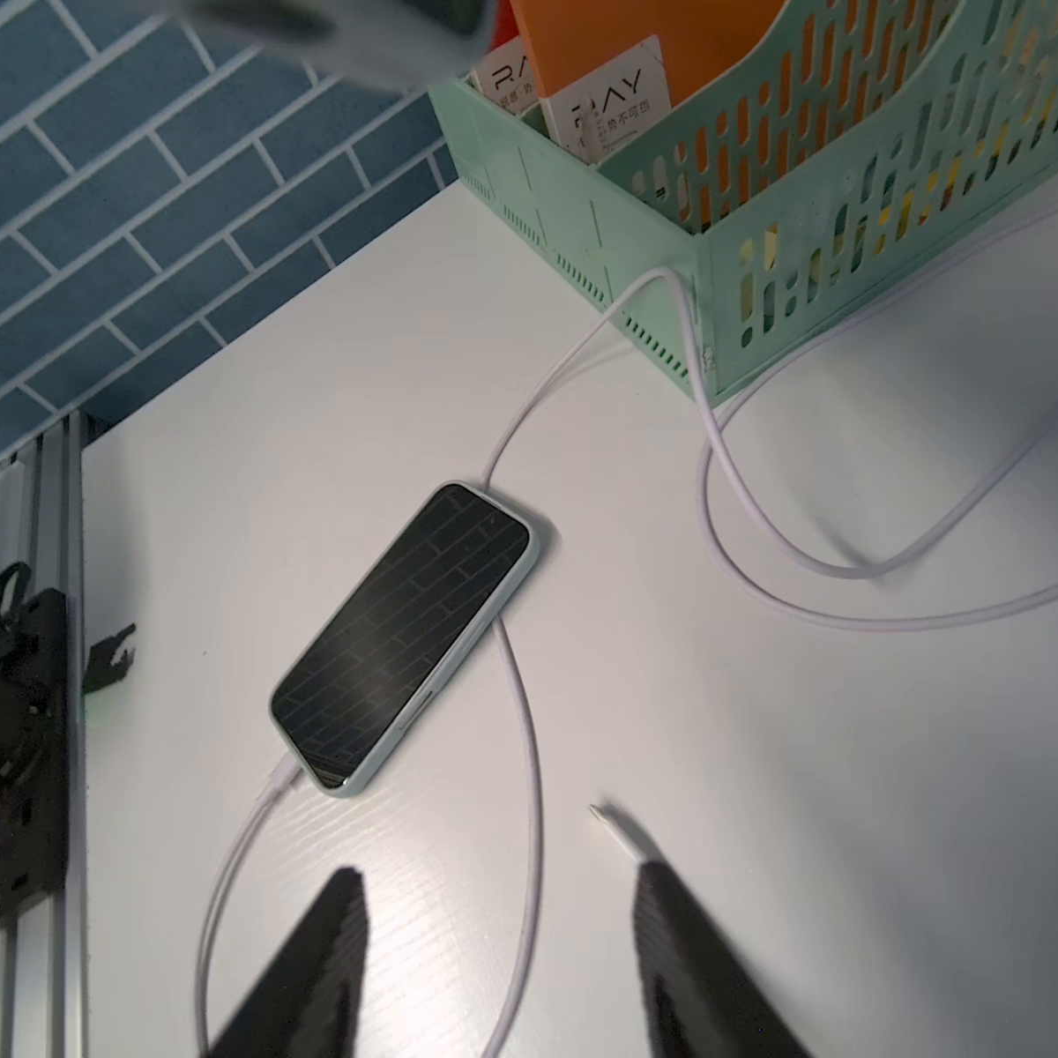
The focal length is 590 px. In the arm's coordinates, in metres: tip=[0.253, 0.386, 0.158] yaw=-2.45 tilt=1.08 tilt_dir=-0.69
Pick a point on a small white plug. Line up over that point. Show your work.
Small white plug: pixel (282, 784)
Spot straight below the gripper: (623, 936)
Error right in the picture ≈ -0.154 m
Error up in the picture ≈ 0.059 m
Picture right, in the arm's axes = (cos(yaw), sin(yaw)) = (cos(-2.45), sin(-2.45)) = (-0.770, -0.638)
Picture up, in the arm's axes = (-sin(yaw), cos(yaw)) = (0.638, -0.770)
Move = error right × picture right + error up × picture up = -0.154 × (-0.770, -0.638) + 0.059 × (0.638, -0.770) = (0.156, 0.053) m
Target = tip + move = (0.253, 0.386) + (0.156, 0.053) = (0.409, 0.439) m
Length of the move = √(0.156² + 0.053²) = 0.165 m
Lined up to begin with (within 0.02 m)? 0.165 ≥ 0.02, so no
